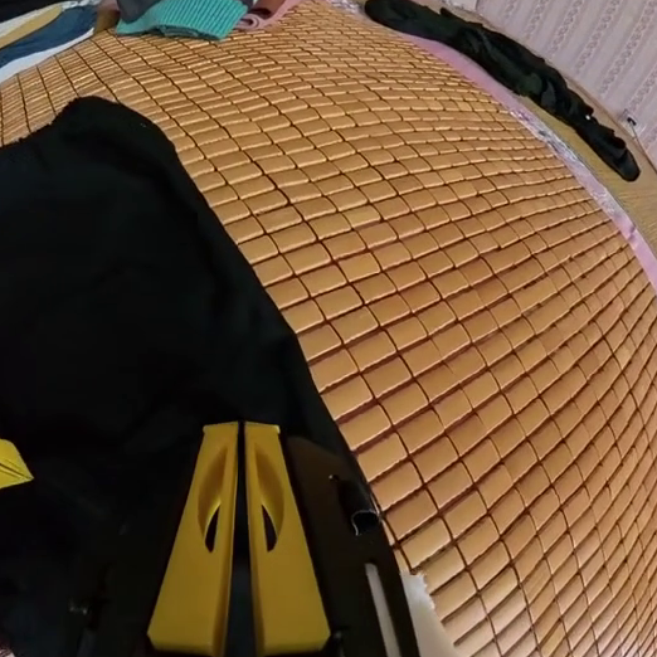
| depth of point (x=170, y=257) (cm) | 26 |
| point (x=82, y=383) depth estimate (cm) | 21 |
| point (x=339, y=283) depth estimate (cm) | 33 |
